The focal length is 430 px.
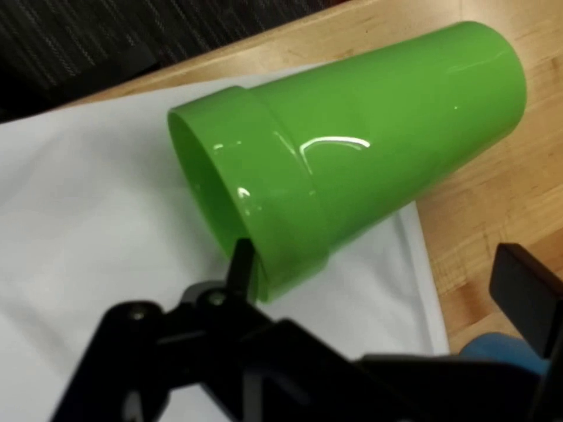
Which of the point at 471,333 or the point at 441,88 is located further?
the point at 471,333

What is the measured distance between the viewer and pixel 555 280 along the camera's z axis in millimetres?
126

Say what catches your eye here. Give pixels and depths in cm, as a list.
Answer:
- green cup (357, 140): 16.3 cm

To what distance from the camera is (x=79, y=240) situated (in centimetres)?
21.3

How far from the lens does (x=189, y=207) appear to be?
0.739 ft

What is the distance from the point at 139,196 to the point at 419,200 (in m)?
0.16

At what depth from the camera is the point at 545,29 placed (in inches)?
10.87

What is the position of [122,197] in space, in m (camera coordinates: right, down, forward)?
(-0.079, -0.007, 0.217)

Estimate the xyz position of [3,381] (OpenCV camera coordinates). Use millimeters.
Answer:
(-131, 81, 209)

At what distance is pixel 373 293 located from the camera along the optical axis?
0.802ft

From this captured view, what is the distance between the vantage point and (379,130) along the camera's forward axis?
0.546ft

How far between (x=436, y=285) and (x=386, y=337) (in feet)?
0.15

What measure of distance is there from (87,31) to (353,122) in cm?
122.6

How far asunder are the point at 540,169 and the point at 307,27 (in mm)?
176

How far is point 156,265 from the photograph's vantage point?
22.2 cm

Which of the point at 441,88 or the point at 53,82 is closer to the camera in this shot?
the point at 441,88

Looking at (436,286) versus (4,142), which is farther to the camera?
(436,286)

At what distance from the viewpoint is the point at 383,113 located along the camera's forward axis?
168 mm
